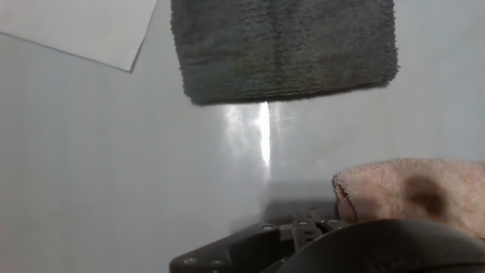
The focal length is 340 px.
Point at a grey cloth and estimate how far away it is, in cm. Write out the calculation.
Position in the image: (267, 49)
Edges: (176, 52), (396, 52)
Size in pixels = 396 − 176 = 220 px
Real size ≈ 18.7 cm
Distance from the camera = focal length × real size / size in pixels = 340 × 18.7 / 220 = 28.9 cm
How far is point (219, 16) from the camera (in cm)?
29.0
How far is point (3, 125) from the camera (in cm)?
34.8
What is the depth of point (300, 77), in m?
0.300
